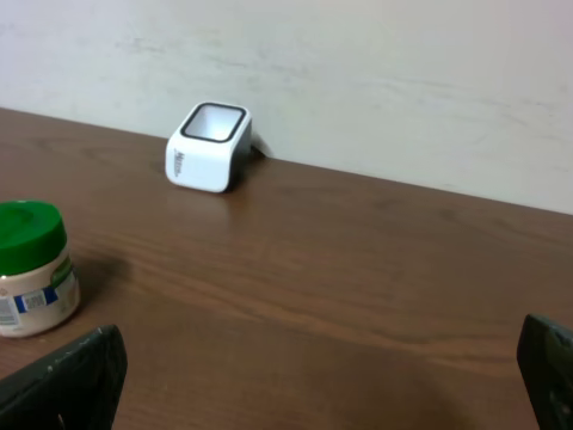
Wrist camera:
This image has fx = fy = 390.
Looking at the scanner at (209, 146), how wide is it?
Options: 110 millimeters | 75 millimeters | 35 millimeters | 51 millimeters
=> 110 millimeters
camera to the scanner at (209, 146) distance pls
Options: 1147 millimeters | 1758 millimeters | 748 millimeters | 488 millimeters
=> 488 millimeters
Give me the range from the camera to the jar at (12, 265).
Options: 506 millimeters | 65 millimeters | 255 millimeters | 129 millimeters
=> 255 millimeters
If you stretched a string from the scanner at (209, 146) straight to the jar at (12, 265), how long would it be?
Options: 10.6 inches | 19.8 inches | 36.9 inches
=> 10.6 inches
